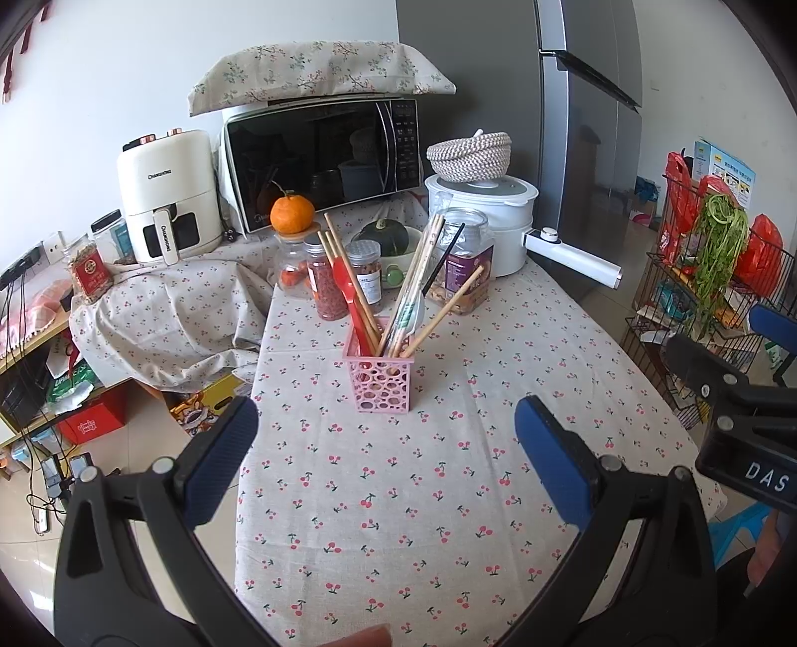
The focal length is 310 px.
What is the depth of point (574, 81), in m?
0.433
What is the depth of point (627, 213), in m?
0.981
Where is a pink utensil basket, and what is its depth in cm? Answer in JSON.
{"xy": [380, 380], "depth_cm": 33.9}
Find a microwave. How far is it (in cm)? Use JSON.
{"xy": [336, 151], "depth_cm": 59.8}
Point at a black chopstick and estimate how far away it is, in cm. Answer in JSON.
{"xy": [461, 232], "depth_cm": 43.5}
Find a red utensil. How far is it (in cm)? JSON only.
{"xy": [338, 268], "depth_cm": 35.0}
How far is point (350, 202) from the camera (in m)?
0.685
